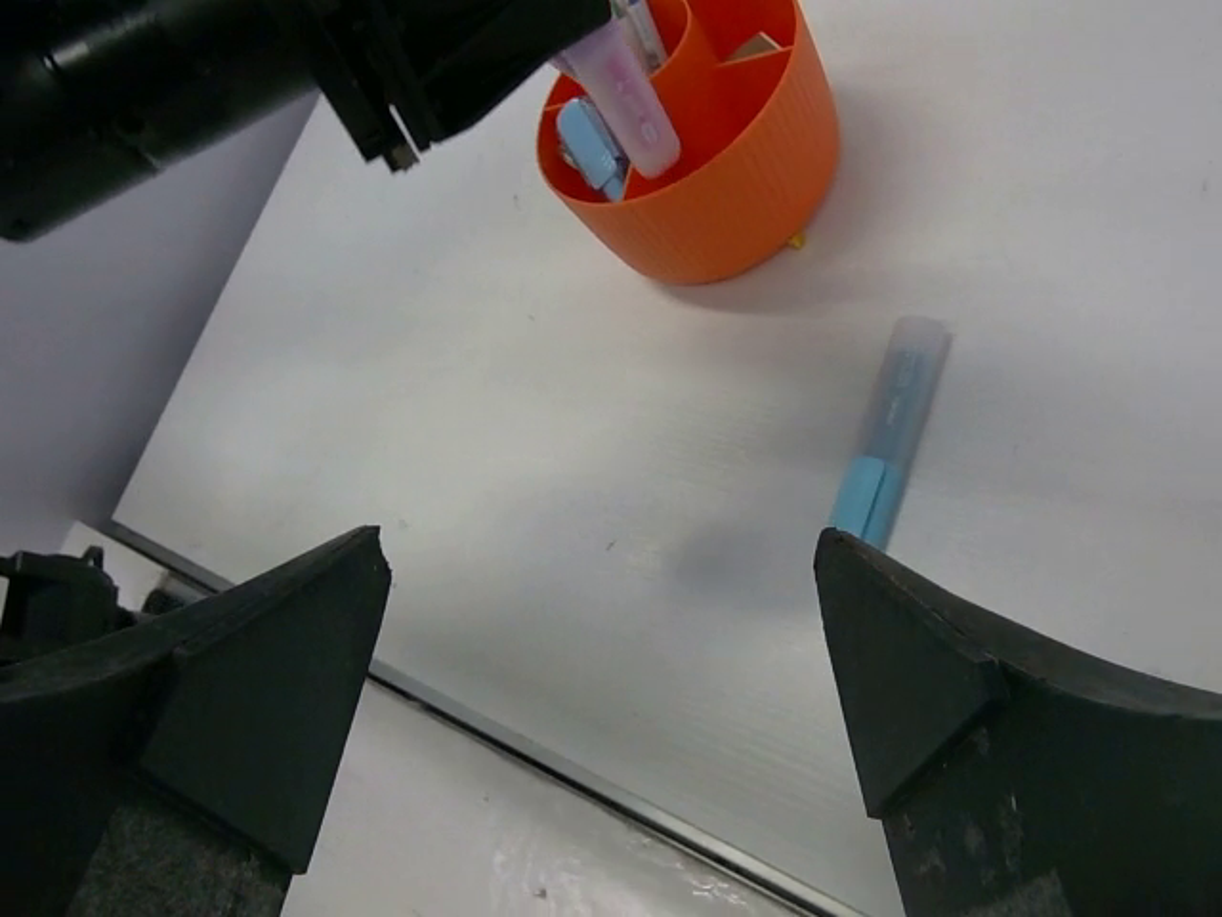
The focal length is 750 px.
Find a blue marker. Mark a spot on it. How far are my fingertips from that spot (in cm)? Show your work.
Where the fingertips would meet: pixel (598, 549), depth ≈ 14.9 cm
Blue marker: pixel (888, 430), depth ≈ 33.4 cm
Forward = object depth − fingertip depth = 33.4 − 14.9 = 18.5 cm
Right of the fingertips ≈ 12.2 cm
Down from the fingertips ≈ -2.9 cm
Distance = √(forward² + right² + down²) = √(18.5² + 12.2² + (-2.9)²) = 22.3 cm
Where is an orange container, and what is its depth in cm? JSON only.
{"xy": [736, 182], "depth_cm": 34.5}
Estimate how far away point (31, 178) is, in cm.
20.7
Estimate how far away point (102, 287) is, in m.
0.709
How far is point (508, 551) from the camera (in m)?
0.436
